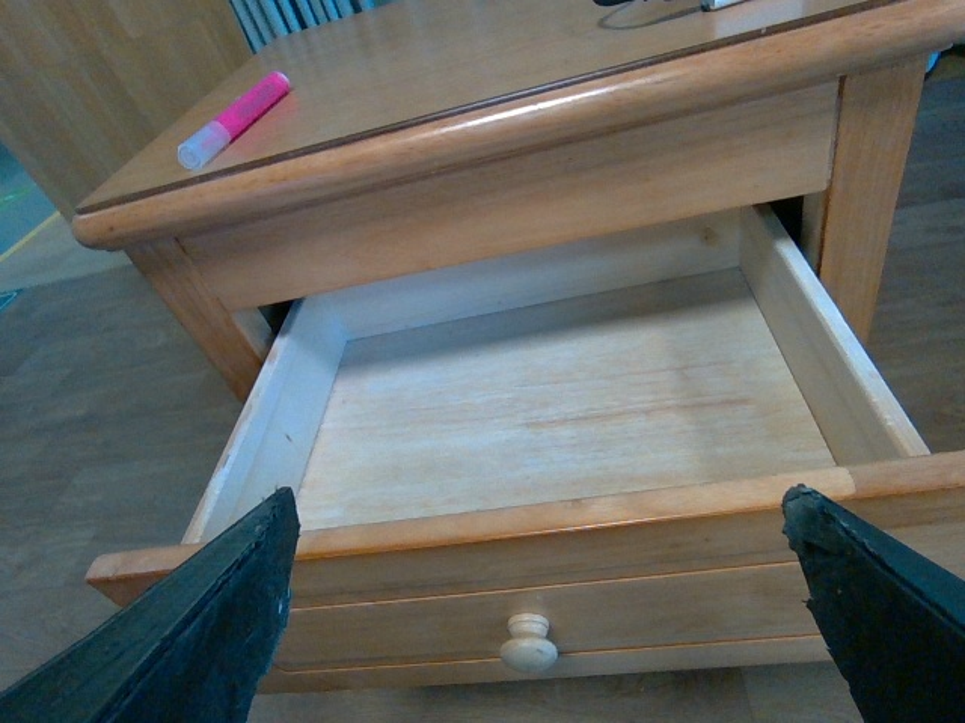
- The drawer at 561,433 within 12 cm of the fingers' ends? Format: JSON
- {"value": false}
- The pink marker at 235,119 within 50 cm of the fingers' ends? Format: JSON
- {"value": true}
